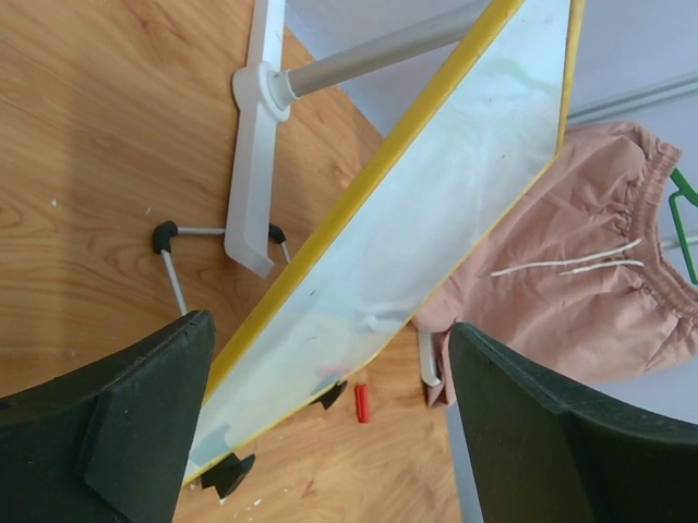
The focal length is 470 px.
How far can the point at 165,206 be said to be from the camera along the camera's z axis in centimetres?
30.8

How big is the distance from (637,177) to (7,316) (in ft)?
2.247

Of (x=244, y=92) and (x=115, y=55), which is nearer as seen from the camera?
(x=115, y=55)

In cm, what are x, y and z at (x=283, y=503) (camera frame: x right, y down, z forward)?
(-5.1, 18.8, 36.0)

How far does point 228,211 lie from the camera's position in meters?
0.359

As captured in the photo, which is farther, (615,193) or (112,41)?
(615,193)

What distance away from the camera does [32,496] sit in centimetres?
6.0

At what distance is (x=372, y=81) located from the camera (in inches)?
28.46

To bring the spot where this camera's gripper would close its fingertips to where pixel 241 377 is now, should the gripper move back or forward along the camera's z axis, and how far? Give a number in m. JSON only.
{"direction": "forward", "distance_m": 0.032}

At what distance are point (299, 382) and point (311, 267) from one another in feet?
0.497

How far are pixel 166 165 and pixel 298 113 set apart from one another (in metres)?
0.252

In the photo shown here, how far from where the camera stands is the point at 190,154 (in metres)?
0.341

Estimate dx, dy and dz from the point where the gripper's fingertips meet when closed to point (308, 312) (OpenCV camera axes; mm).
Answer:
(-10, 0, 36)

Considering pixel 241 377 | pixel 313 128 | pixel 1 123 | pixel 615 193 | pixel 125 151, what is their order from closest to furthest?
pixel 241 377 < pixel 1 123 < pixel 125 151 < pixel 313 128 < pixel 615 193

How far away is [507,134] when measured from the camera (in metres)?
0.226

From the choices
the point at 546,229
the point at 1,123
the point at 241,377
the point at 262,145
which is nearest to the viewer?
the point at 241,377

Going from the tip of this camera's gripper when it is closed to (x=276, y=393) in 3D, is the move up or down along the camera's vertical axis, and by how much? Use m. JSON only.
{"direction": "down", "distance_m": 0.051}

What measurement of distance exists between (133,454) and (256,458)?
0.278m

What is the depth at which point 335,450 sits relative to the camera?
1.489 feet

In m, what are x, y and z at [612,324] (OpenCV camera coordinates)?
(0.388, 0.093, 0.704)

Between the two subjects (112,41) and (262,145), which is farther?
(262,145)

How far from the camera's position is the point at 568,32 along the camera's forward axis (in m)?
0.180

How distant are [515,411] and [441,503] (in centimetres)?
73.2

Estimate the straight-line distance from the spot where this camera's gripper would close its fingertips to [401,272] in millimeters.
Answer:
132

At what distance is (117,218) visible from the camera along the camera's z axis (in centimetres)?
26.9

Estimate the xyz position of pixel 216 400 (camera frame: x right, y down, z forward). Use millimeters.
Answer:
(-50, 53, 176)

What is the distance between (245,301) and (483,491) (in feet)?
0.930
